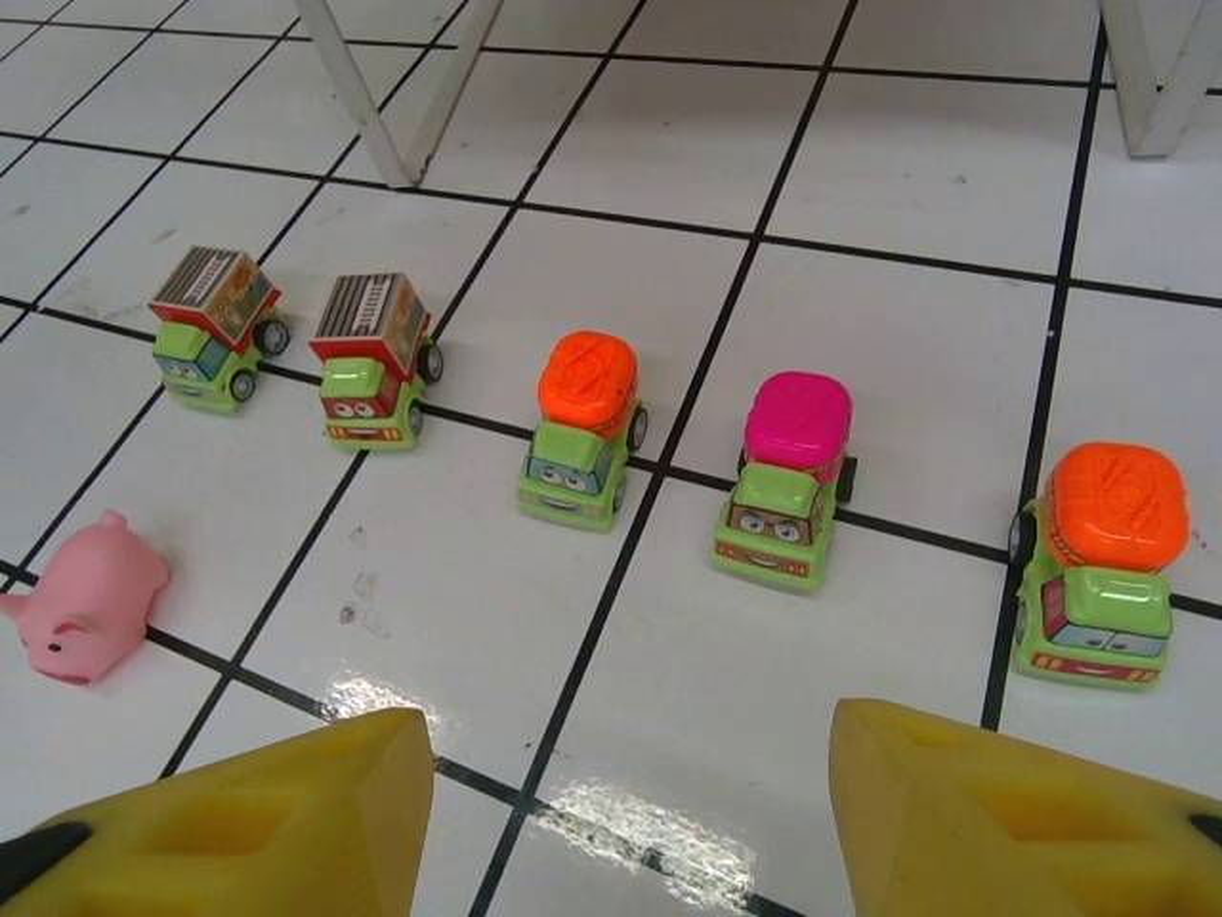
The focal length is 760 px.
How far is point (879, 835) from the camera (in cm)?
7.7
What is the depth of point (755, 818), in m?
0.177
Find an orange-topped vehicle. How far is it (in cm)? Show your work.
Pixel: (596, 419)
Edges: (568, 524), (608, 335)
Size in pixels = √((608 − 568)² + (524 − 335)²) = 193 px
Real size ≈ 5.5 cm
Depth = focal length × real size ÷ size in pixels = 760 × 5.5 ÷ 193 = 21.7 cm
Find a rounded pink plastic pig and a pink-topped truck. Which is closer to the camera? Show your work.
Rounded pink plastic pig: pixel (86, 610), depth ≈ 21.6 cm
Pink-topped truck: pixel (795, 463), depth ≈ 18.8 cm
Depths: 18.8 < 21.6
Closer: pink-topped truck
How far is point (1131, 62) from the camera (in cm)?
27.8
